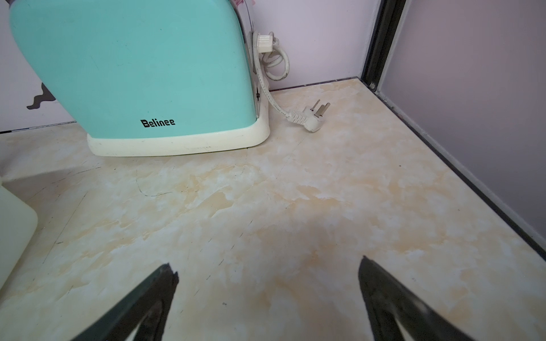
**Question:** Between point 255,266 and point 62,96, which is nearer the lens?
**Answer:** point 255,266

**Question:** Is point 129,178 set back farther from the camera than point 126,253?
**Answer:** Yes.

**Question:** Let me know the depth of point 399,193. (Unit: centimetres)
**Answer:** 22.6

